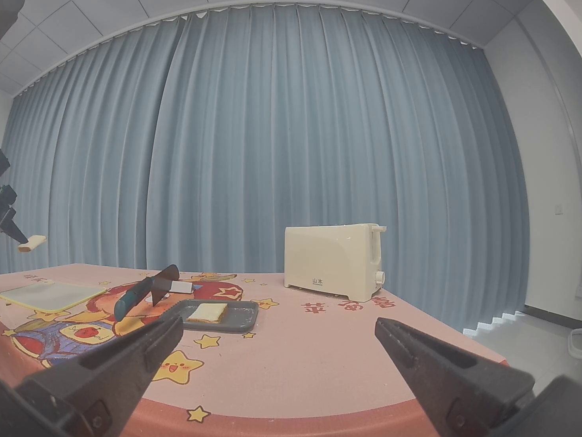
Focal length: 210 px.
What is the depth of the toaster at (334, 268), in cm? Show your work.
True size: about 15.0 cm
Endpoints: (334, 293), (335, 225)
Size in pixels = sqrt((335 - 334)^2 + (293 - 225)^2) = 68 px
Distance from the camera = focal length * true size / size in pixels = 210 * 15.0 / 68 = 46.3 cm
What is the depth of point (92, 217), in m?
1.242
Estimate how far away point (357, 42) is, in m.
1.289
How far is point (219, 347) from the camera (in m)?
0.241
